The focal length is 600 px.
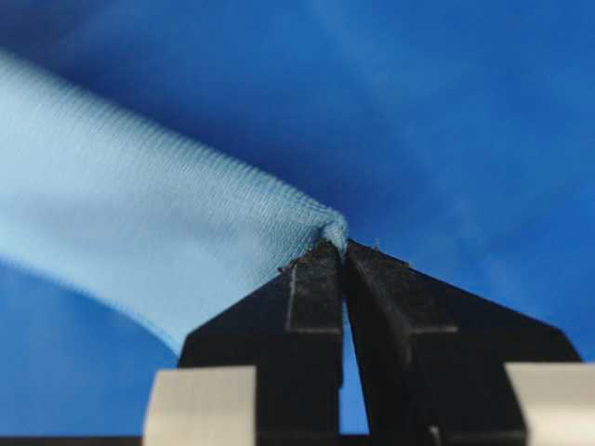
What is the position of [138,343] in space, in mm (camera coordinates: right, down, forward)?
(-69, 49, 268)

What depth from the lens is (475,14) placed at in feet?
0.974

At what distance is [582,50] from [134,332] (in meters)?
0.250

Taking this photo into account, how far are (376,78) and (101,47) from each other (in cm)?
13.3

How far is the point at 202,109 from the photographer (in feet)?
0.954

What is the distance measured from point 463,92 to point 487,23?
39 millimetres

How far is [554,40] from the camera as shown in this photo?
0.294 metres

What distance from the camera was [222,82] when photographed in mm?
294

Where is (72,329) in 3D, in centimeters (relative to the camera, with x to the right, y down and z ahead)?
(-9.9, 4.4, 27.0)

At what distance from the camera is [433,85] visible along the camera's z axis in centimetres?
28.9

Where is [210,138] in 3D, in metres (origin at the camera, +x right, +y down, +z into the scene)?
(-0.040, -0.044, 0.288)

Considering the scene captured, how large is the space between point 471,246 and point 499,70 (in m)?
0.088

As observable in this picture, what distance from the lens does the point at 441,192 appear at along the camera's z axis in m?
0.278

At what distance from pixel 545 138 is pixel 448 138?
45 millimetres

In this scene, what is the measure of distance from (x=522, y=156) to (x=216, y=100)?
147 mm

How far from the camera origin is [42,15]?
0.949 feet

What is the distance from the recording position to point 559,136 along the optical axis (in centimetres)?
28.4

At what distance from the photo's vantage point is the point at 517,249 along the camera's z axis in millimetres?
274
